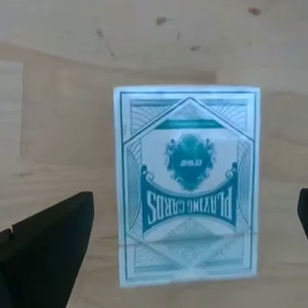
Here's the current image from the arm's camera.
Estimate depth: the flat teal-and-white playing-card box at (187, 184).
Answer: 13.1 cm
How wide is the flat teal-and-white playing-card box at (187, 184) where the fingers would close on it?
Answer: 6.4 cm
